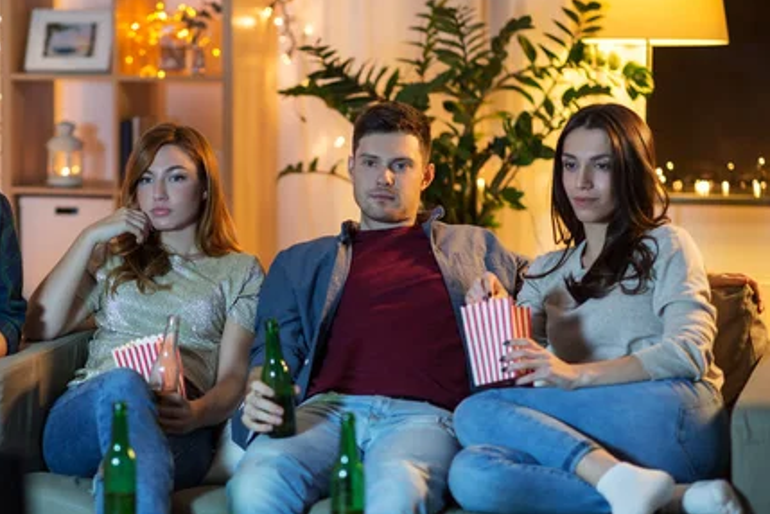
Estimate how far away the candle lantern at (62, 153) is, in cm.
533.2
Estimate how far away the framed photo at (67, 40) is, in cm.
527.0
